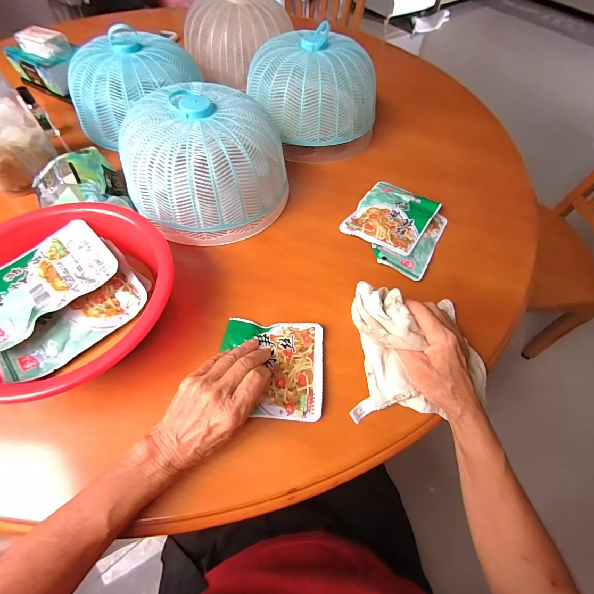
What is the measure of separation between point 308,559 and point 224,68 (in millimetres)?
824

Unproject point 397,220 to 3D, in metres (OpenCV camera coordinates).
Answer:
(0.152, -0.115, 0.462)

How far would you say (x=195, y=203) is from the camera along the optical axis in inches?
15.49

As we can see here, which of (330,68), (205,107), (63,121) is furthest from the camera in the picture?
(63,121)

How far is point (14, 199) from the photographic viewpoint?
0.496 metres

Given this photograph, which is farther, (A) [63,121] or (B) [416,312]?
(A) [63,121]

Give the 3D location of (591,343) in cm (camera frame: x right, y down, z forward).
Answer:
(119.3, 18.7, 124.1)

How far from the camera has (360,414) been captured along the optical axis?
33.2 centimetres

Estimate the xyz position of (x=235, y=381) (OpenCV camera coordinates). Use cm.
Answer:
(-5.7, 7.8, 28.3)

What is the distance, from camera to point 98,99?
493mm

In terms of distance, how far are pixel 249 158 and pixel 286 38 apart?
288 millimetres

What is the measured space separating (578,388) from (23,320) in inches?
73.17

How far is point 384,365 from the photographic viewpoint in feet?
1.112

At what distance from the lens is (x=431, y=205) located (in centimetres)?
48.9

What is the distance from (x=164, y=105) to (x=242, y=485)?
465mm

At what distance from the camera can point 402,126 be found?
0.576 meters

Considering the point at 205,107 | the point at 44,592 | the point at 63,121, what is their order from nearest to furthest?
the point at 44,592 < the point at 205,107 < the point at 63,121

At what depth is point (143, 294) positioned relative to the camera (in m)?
0.340

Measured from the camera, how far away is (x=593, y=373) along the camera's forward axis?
1.269 m

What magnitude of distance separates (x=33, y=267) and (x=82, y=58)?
379 millimetres

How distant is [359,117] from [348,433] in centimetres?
49.0

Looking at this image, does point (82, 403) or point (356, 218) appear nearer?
point (82, 403)
